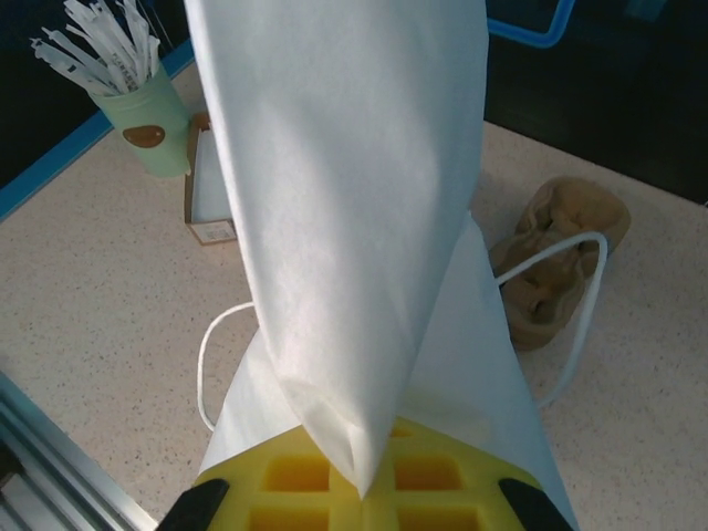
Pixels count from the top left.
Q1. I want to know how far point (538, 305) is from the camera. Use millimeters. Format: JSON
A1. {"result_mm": 481}

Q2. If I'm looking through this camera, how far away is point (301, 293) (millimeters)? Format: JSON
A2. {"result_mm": 60}

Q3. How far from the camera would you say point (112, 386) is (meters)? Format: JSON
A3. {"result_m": 0.533}

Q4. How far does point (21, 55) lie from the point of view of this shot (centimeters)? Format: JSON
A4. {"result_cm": 66.5}

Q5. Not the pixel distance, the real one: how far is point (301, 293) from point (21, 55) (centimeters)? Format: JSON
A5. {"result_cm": 86.0}

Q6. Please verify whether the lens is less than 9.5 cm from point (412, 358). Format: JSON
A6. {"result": true}

